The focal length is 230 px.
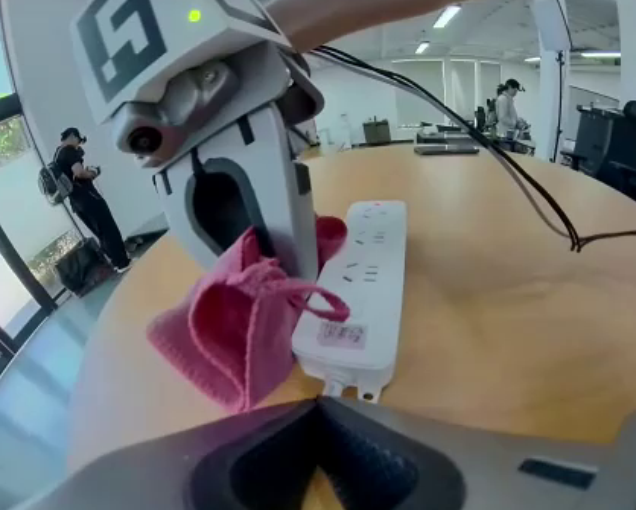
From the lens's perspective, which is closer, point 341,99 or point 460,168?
point 460,168

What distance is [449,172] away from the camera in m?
0.409

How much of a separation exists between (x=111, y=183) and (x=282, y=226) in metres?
3.961

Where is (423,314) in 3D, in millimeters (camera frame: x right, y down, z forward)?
(76, 41, 152)

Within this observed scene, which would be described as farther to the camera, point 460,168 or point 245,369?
point 460,168

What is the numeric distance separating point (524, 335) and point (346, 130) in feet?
20.048

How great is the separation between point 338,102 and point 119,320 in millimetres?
6189

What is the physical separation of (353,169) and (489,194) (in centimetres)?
29.5

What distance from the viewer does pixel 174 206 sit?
5.06 inches

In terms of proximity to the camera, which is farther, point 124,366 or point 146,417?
point 124,366

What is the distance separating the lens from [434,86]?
178.40 inches

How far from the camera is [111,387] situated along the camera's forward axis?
139 mm

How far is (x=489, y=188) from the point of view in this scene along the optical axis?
0.327 metres

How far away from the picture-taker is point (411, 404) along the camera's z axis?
10.3 cm

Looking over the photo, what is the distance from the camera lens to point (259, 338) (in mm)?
90

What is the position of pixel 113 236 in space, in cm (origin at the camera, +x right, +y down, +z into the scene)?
(-238.4, -28.3, 219.3)

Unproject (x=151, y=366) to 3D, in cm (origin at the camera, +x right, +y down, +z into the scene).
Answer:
(-14.1, 9.0, 15.4)

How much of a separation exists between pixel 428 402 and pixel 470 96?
6513 millimetres

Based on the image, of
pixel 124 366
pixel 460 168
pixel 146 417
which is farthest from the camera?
pixel 460 168

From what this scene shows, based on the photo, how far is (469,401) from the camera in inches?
3.79

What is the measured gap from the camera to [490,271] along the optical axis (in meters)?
0.173

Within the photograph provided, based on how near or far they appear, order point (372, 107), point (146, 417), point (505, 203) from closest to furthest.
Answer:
point (146, 417)
point (505, 203)
point (372, 107)

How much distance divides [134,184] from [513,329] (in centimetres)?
422.7
